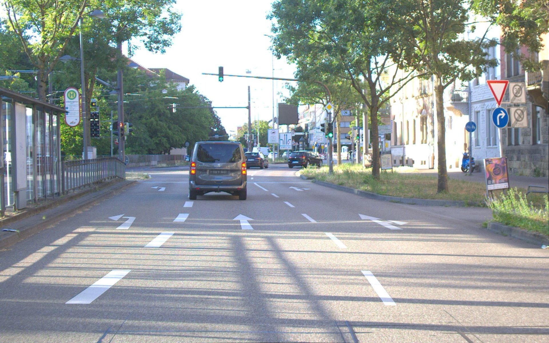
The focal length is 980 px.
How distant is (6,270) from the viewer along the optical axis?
1284 cm

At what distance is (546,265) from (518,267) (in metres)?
0.61

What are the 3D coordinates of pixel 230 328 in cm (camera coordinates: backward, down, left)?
(-868, 141, 38)

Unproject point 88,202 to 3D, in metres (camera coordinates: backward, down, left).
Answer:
(-27.01, 0.94, 5.08)

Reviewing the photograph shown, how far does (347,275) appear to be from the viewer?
12506mm

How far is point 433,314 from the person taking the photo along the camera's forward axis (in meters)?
9.55

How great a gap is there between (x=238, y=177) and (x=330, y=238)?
12.9 m

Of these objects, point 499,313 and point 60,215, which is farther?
point 60,215

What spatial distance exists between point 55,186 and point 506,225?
11.3 meters

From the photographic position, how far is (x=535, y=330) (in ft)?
28.6

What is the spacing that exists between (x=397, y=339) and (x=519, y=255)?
735 centimetres

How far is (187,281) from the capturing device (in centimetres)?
1174

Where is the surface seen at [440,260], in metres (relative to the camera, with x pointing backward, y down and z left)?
(-14.37, 1.34, -2.46)

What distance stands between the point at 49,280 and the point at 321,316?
403 centimetres

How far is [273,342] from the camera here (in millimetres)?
8073

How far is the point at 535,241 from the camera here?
57.3 ft

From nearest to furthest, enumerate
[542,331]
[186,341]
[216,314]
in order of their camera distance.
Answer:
[186,341] → [542,331] → [216,314]

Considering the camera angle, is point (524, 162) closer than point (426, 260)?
No

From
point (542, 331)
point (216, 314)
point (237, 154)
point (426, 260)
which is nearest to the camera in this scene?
point (542, 331)

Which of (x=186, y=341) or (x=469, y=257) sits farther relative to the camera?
(x=469, y=257)

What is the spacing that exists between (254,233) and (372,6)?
1127 cm

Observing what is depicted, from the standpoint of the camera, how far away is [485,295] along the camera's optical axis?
1091 centimetres

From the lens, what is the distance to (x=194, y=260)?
14061mm
